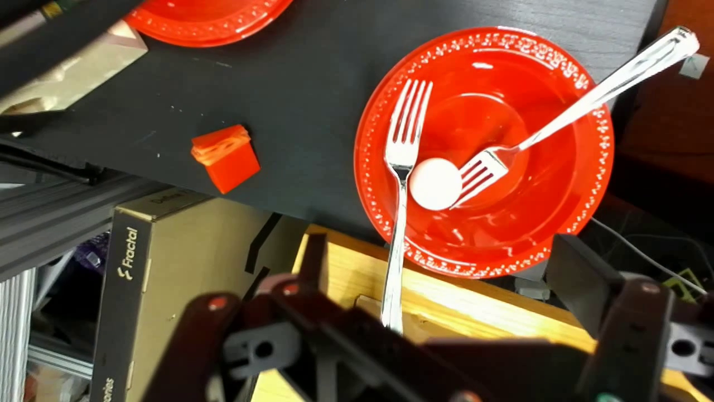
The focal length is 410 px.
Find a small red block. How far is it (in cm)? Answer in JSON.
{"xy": [231, 164], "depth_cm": 31.9}
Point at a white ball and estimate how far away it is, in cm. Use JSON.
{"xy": [435, 184], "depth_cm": 31.3}
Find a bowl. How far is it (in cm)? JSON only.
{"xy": [606, 134], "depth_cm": 27.3}
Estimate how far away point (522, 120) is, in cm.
31.5
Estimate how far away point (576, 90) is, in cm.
26.7
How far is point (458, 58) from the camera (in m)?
0.270
